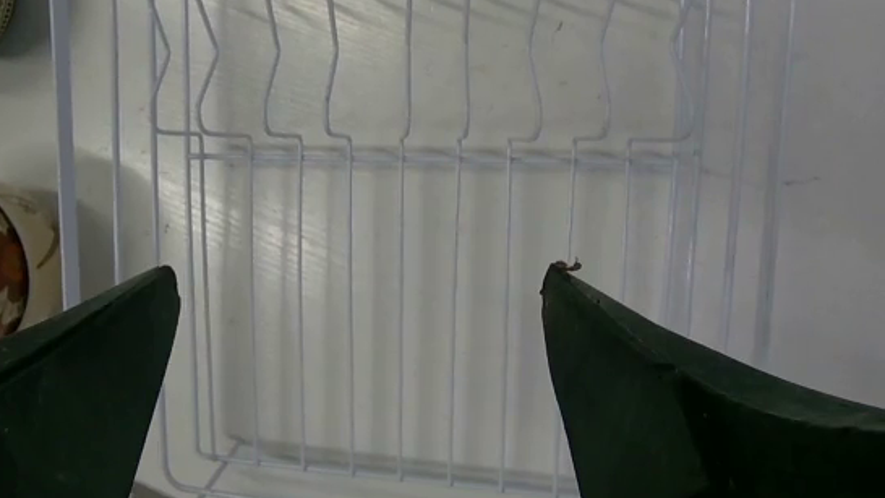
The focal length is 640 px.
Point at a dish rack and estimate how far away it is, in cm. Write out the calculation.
Location: (448, 60)
Opposite edges: (115, 206), (777, 206)
Apparent span = 777 - 115 = 662 px
Actual span ≈ 39.5 cm
Depth = focal length × actual span / apparent span = 640 × 39.5 / 662 = 38.2 cm
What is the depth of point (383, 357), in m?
0.393
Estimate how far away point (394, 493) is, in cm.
40.2
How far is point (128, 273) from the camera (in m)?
0.426
